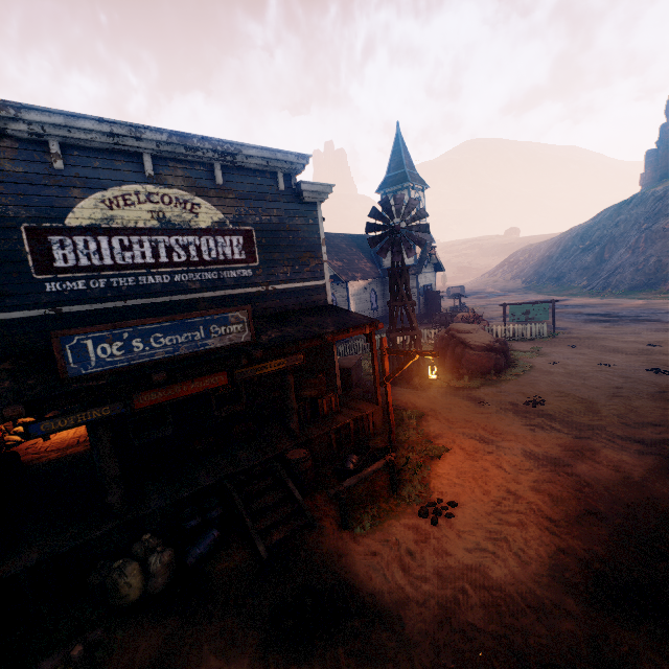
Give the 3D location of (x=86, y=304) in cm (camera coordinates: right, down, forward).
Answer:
(-545, -65, 734)

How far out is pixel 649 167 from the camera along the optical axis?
62094 millimetres

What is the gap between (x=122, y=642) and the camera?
5086 mm

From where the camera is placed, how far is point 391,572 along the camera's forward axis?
19.0 feet

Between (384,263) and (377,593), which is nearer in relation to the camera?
(377,593)

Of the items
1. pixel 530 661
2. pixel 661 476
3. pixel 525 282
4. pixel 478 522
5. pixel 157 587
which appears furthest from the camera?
pixel 525 282

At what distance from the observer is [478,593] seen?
5.23 meters

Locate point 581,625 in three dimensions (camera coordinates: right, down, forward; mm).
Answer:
(3421, 4029, 4629)

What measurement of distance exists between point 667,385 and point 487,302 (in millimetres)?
35197

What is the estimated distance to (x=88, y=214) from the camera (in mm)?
7285

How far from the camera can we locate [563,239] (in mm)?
63812

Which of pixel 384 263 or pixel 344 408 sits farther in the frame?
pixel 384 263

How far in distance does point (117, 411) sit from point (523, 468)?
907cm

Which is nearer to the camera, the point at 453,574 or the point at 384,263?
the point at 453,574

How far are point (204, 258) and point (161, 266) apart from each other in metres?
1.07

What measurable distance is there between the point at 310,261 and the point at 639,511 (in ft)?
32.6

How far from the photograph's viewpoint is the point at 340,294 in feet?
104

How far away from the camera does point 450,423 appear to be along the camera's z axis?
11102 mm

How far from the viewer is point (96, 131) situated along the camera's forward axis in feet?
23.3

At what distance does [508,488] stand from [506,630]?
11.1 ft

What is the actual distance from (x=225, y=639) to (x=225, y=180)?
9.73 metres

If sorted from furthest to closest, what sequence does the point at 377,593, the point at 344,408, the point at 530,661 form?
the point at 344,408 → the point at 377,593 → the point at 530,661

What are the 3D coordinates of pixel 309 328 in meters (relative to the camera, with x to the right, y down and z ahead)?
(-0.65, -0.15, 8.88)
